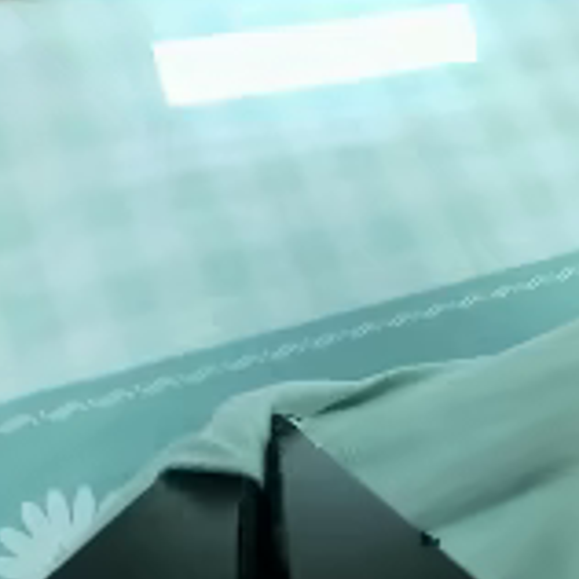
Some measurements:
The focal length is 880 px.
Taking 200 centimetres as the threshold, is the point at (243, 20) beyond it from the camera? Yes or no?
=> No
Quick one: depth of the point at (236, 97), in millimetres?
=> 788 millimetres
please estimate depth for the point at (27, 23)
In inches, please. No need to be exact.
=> 30 inches
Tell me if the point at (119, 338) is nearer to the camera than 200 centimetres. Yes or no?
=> Yes
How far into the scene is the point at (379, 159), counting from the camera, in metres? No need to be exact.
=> 0.79 metres
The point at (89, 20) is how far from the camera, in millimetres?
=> 786 millimetres
